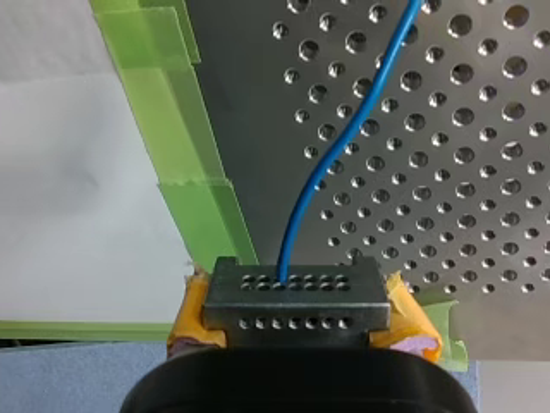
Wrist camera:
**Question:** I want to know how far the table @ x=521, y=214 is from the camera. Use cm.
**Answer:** 25.3 cm

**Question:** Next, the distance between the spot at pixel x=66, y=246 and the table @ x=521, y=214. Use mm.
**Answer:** 282 mm

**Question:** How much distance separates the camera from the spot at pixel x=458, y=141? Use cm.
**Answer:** 23.6 cm

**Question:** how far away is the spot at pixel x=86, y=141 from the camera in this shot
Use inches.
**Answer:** 11.3 in

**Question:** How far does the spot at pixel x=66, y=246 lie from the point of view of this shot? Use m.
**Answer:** 0.353 m

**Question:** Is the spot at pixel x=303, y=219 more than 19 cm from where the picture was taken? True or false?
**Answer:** true

